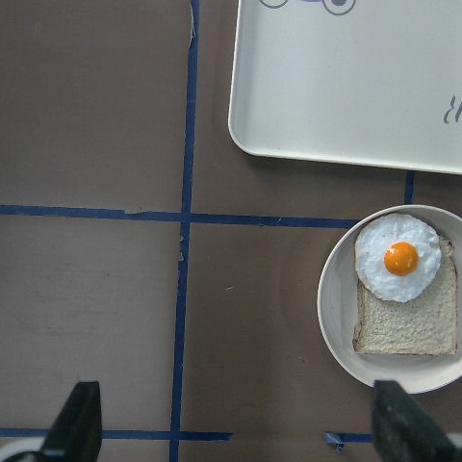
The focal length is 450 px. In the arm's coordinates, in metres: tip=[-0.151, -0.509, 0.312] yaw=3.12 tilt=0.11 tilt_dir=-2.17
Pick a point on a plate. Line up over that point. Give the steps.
Plate: pixel (419, 372)
Where the gripper would land: (194, 281)
Offset right in the image ~ 0.240 m
Offset up in the image ~ -0.104 m
Image right, in the arm's axes = (cos(yaw), sin(yaw)) = (cos(3.12), sin(3.12)) = (-1.000, 0.022)
Image up, in the arm's axes = (-sin(yaw), cos(yaw)) = (-0.022, -1.000)
Move = offset right * image right + offset up * image up = 0.240 * (-1.000, 0.022) + (-0.104) * (-0.022, -1.000) = (-0.238, 0.109) m
Goal = tip + move = (-0.151, -0.509) + (-0.238, 0.109) = (-0.389, -0.400) m
Distance to move = sqrt((-0.238)**2 + 0.109**2) = 0.262 m
Already lined up (within 0.02 m)? 0.262 >= 0.02, so no
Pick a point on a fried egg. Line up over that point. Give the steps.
Fried egg: pixel (397, 249)
Where the gripper would land: (194, 281)
Offset right in the image ~ 0.204 m
Offset up in the image ~ 0.031 m
Image right, in the arm's axes = (cos(yaw), sin(yaw)) = (cos(3.12), sin(3.12)) = (-1.000, 0.022)
Image up, in the arm's axes = (-sin(yaw), cos(yaw)) = (-0.022, -1.000)
Move = offset right * image right + offset up * image up = 0.204 * (-1.000, 0.022) + 0.031 * (-0.022, -1.000) = (-0.205, -0.027) m
Goal = tip + move = (-0.151, -0.509) + (-0.205, -0.027) = (-0.356, -0.536) m
Distance to move = sqrt((-0.205)**2 + (-0.027)**2) = 0.207 m
Already lined up (within 0.02 m)? 0.207 >= 0.02, so no
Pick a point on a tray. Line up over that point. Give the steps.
Tray: pixel (365, 82)
Where the gripper would land: (194, 281)
Offset right in the image ~ 0.184 m
Offset up in the image ~ 0.207 m
Image right, in the arm's axes = (cos(yaw), sin(yaw)) = (cos(3.12), sin(3.12)) = (-1.000, 0.022)
Image up, in the arm's axes = (-sin(yaw), cos(yaw)) = (-0.022, -1.000)
Move = offset right * image right + offset up * image up = 0.184 * (-1.000, 0.022) + 0.207 * (-0.022, -1.000) = (-0.189, -0.203) m
Goal = tip + move = (-0.151, -0.509) + (-0.189, -0.203) = (-0.340, -0.712) m
Distance to move = sqrt((-0.189)**2 + (-0.203)**2) = 0.277 m
Already lined up (within 0.02 m)? 0.277 >= 0.02, so no
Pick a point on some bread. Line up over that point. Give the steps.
Bread: pixel (419, 326)
Where the gripper would land: (194, 281)
Offset right in the image ~ 0.235 m
Offset up in the image ~ -0.052 m
Image right, in the arm's axes = (cos(yaw), sin(yaw)) = (cos(3.12), sin(3.12)) = (-1.000, 0.022)
Image up, in the arm's axes = (-sin(yaw), cos(yaw)) = (-0.022, -1.000)
Move = offset right * image right + offset up * image up = 0.235 * (-1.000, 0.022) + (-0.052) * (-0.022, -1.000) = (-0.234, 0.057) m
Goal = tip + move = (-0.151, -0.509) + (-0.234, 0.057) = (-0.385, -0.452) m
Distance to move = sqrt((-0.234)**2 + 0.057**2) = 0.241 m
Already lined up (within 0.02 m)? 0.241 >= 0.02, so no
